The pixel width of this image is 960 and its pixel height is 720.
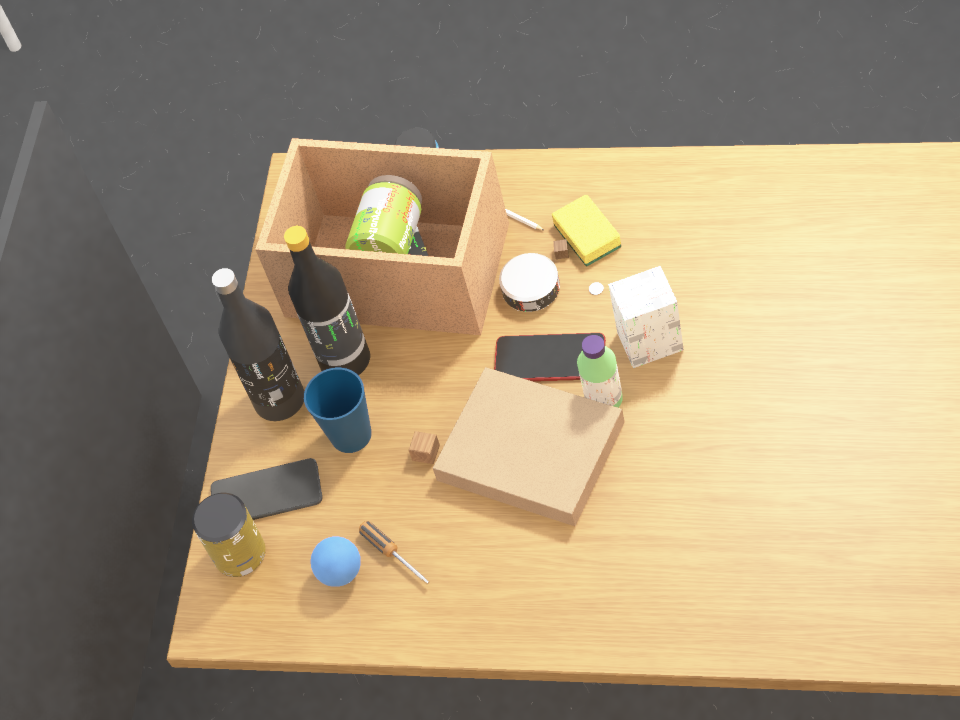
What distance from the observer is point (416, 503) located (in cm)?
268.7

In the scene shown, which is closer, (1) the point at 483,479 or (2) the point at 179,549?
(1) the point at 483,479

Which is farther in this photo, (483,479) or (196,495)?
(196,495)

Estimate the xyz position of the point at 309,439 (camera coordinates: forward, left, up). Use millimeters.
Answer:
(2772, 240, -112)

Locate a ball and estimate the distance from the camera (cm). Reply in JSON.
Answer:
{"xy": [335, 561], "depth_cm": 258.6}

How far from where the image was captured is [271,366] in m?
2.69

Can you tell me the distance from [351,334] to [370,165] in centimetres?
26.9

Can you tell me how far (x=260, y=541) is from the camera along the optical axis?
8.716 feet

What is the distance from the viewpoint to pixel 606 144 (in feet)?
12.91

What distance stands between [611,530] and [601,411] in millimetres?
168

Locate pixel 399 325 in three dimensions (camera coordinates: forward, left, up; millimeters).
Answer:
(2846, 117, 50)

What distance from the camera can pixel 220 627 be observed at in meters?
2.63

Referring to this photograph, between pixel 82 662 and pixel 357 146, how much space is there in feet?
3.26

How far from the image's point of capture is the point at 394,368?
2814mm

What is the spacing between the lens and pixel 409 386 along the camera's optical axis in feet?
9.16

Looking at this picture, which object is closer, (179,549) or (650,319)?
(650,319)

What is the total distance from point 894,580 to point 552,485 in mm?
462

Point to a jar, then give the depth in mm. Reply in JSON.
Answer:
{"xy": [386, 216], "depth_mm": 2755}

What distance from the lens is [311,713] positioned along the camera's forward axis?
3.36 metres
